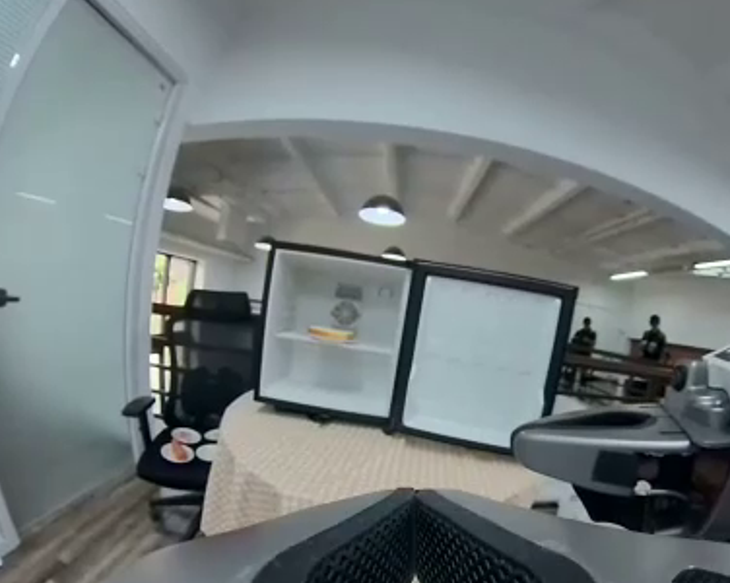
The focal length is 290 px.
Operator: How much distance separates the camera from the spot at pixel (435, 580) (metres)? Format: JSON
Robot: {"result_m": 0.07}
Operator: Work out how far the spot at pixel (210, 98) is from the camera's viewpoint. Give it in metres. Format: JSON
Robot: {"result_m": 1.77}
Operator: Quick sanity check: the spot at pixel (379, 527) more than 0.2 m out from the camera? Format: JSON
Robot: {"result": false}
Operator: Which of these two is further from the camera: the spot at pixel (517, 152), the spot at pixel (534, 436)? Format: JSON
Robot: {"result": "spot at pixel (517, 152)"}
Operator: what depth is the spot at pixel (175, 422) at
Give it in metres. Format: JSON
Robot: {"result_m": 1.25}
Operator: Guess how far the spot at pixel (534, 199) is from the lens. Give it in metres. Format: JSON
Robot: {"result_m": 4.38}
